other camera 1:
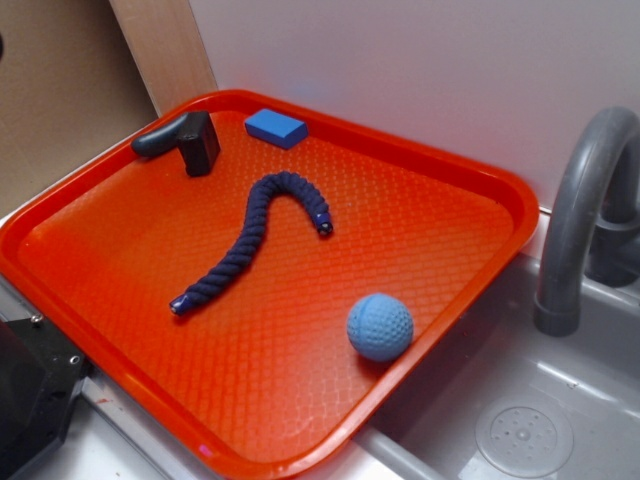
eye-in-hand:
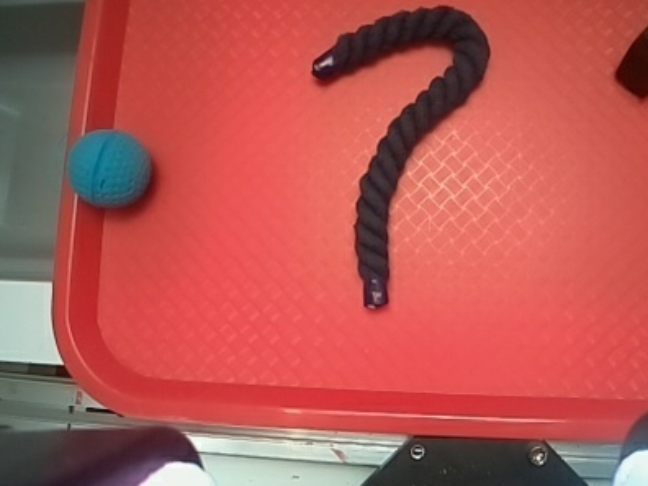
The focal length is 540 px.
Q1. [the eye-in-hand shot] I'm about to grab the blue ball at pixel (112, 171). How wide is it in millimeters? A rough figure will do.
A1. About 40 mm

